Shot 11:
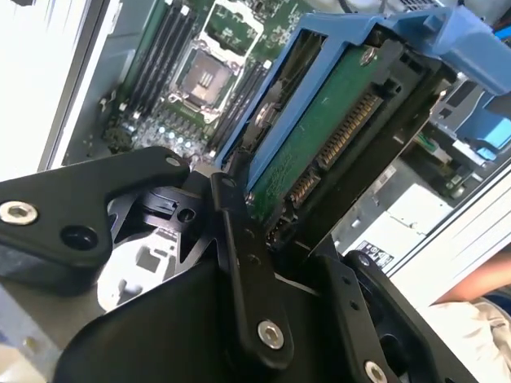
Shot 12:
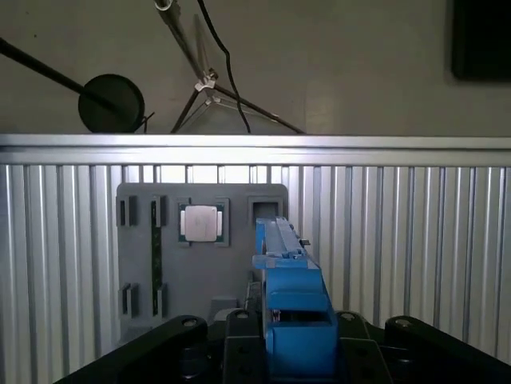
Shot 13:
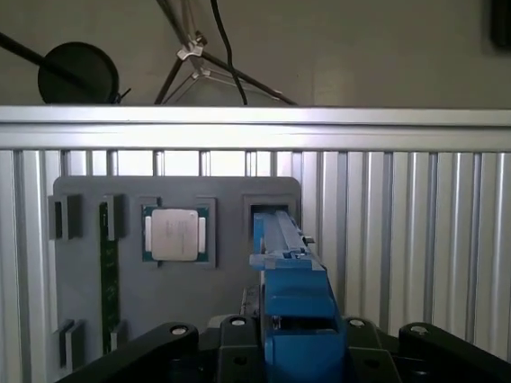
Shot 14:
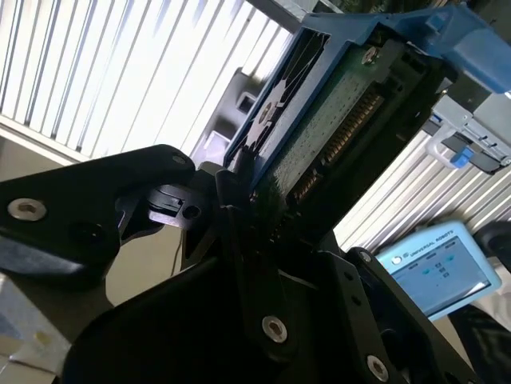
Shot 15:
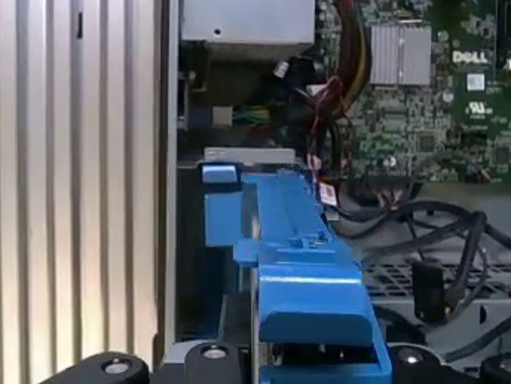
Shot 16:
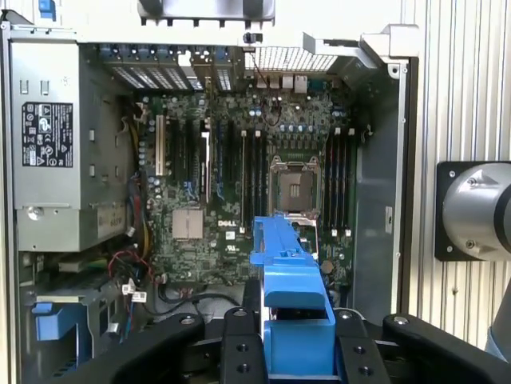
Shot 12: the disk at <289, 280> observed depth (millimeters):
114
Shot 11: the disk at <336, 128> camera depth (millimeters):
99
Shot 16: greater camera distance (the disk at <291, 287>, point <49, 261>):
point <49, 261>
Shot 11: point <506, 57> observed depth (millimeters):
74
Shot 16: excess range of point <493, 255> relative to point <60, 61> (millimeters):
150
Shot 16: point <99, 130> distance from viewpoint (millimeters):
362
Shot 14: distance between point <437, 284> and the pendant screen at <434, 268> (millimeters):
43
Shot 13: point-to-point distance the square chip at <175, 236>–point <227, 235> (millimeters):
43
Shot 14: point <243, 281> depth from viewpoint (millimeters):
77
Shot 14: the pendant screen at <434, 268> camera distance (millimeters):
569
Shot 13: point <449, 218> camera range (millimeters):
318
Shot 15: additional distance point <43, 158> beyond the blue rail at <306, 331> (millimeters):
345
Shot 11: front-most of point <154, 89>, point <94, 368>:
point <94, 368>
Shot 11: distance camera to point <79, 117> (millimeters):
329
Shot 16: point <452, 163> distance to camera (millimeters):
507
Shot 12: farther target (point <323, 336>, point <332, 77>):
point <332, 77>
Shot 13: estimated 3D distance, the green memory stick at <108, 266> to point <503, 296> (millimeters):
348
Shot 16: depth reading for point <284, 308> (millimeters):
104
